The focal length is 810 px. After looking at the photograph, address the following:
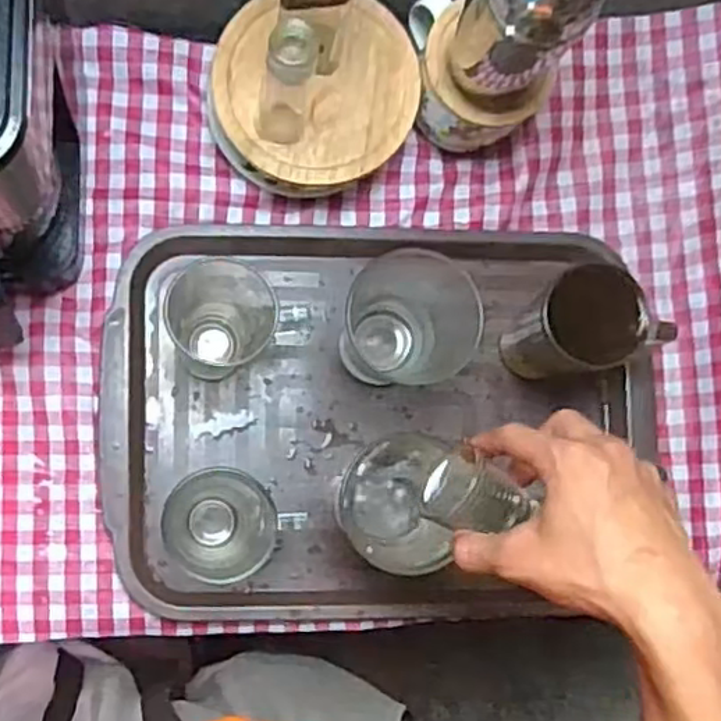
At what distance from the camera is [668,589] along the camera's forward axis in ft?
1.217

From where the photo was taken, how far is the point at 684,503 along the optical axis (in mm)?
685

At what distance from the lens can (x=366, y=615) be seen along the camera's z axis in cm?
61.4

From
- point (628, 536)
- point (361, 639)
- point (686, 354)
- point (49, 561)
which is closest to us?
point (628, 536)

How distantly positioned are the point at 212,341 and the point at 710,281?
15.59 inches

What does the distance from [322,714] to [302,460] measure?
20.2 centimetres

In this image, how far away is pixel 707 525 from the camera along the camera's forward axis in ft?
2.214

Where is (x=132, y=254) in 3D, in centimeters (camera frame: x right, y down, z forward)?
(-17.6, -8.2, 61.6)

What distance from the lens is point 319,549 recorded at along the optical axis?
62.4 cm

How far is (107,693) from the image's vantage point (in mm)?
563

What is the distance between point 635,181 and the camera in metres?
0.717

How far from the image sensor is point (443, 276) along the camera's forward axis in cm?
64.6

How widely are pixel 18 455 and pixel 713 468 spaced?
1.776 ft

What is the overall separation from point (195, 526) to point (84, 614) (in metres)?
0.108

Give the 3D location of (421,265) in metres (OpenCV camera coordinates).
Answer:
(0.043, -0.070, 0.638)

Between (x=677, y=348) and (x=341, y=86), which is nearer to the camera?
(x=341, y=86)

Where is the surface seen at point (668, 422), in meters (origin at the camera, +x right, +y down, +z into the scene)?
(0.247, 0.054, 0.701)

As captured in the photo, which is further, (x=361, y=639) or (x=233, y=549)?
(x=361, y=639)

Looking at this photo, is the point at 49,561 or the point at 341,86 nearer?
the point at 49,561

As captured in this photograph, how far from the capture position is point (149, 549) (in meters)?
0.582

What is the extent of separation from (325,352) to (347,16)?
24.9 cm

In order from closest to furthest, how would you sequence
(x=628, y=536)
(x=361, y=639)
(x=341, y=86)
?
(x=628, y=536) → (x=341, y=86) → (x=361, y=639)

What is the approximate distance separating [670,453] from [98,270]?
48.1 centimetres
